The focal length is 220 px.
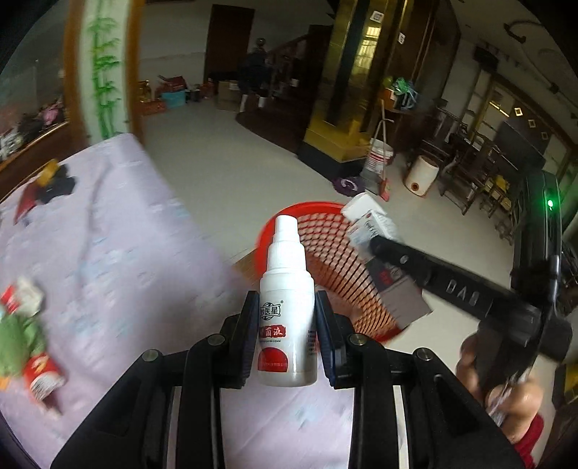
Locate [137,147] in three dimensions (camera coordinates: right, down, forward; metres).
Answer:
(-0.374, -0.232, 0.425)

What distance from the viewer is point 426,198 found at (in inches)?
85.28

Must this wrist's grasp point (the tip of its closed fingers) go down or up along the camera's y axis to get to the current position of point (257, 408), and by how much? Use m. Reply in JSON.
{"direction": "down", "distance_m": 0.109}

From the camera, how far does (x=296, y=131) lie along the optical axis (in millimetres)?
2236

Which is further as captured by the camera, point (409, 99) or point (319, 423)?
point (409, 99)

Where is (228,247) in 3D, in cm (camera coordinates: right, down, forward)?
(-33.9, 4.3, 124.9)

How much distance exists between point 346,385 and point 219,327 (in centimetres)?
15.7

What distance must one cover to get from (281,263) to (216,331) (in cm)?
12.0

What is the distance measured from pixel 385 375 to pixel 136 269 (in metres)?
0.268

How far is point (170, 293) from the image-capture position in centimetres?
20.9

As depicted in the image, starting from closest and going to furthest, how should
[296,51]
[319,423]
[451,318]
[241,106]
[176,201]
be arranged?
[319,423]
[176,201]
[451,318]
[296,51]
[241,106]

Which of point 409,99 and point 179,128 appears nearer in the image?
point 409,99

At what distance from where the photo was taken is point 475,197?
6.815ft

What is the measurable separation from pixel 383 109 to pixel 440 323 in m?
1.721

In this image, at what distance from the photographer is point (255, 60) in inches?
79.30

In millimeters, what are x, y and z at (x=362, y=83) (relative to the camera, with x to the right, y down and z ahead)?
(562, -1169, 1285)

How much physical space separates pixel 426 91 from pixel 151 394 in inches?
191.70

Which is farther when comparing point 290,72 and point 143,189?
point 290,72

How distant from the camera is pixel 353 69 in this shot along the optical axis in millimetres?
1259

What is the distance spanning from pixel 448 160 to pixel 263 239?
142.65 inches

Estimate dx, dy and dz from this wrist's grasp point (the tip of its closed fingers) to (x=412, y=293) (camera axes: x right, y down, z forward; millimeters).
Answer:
(96, 7, 17)

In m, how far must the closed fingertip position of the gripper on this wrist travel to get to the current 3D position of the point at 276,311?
0.030

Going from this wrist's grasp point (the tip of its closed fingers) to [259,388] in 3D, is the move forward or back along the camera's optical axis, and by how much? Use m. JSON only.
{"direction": "forward", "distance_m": 0.030}

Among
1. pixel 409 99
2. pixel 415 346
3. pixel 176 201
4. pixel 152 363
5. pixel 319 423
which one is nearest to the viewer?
pixel 152 363

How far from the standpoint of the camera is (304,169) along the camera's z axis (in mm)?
1988

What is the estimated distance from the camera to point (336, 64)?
132.3cm

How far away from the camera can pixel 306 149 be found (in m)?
1.962
